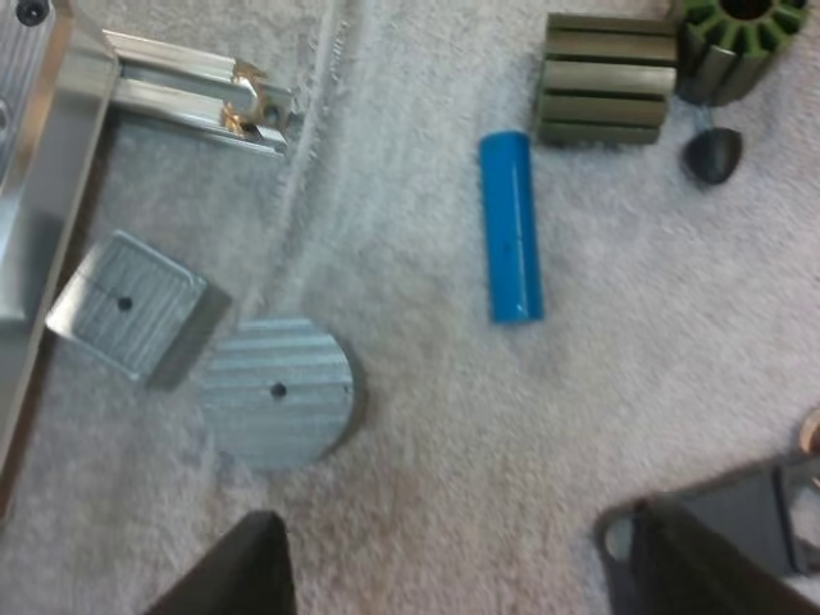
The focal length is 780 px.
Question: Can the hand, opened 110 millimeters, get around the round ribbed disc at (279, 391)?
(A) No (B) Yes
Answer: (B) Yes

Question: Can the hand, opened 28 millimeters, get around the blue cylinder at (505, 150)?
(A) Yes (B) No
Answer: (A) Yes

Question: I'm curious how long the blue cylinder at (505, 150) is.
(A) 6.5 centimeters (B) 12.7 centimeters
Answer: (A) 6.5 centimeters

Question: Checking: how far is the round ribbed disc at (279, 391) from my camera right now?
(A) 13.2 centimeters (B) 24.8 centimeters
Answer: (B) 24.8 centimeters

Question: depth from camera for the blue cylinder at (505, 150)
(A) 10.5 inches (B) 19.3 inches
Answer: (A) 10.5 inches

